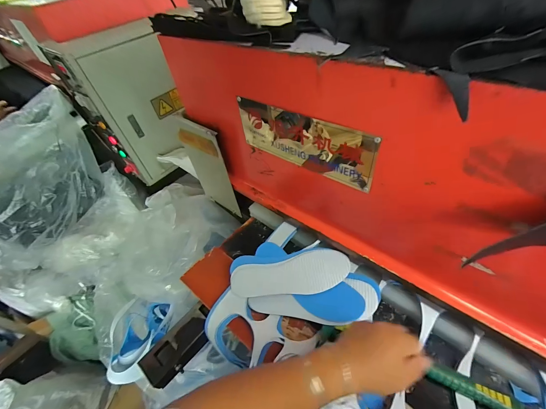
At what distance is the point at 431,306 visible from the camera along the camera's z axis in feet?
1.417

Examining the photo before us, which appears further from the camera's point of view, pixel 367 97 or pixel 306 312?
pixel 306 312

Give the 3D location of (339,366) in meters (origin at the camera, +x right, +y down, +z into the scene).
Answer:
(0.080, 0.194, 0.291)

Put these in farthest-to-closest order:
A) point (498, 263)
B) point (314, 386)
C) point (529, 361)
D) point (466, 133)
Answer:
1. point (498, 263)
2. point (529, 361)
3. point (314, 386)
4. point (466, 133)

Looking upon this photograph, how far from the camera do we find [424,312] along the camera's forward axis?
432 mm

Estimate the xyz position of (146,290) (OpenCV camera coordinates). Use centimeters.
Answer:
(-34.2, 23.4, 66.3)

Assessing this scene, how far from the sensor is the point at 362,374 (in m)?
0.285

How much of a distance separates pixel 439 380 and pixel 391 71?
17.93 inches

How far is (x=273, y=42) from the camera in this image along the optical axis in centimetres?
38.1

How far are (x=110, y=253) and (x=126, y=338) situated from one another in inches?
18.63

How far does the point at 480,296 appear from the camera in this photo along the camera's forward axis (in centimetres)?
47.3

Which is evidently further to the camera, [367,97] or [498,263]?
[498,263]

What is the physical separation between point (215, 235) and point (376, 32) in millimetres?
604

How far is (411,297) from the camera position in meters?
0.464

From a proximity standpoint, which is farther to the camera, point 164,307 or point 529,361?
point 164,307

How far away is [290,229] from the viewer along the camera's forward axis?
573 millimetres

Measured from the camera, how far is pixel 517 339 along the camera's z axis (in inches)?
13.84

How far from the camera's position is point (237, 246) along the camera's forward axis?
0.615 m

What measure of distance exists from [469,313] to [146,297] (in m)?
0.723

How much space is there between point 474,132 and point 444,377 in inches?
14.72

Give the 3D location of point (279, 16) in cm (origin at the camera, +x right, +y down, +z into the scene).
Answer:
(1.1, -28.7, 37.6)

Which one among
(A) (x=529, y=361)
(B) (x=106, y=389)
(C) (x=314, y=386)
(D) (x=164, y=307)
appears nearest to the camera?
(C) (x=314, y=386)

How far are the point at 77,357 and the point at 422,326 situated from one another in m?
1.345
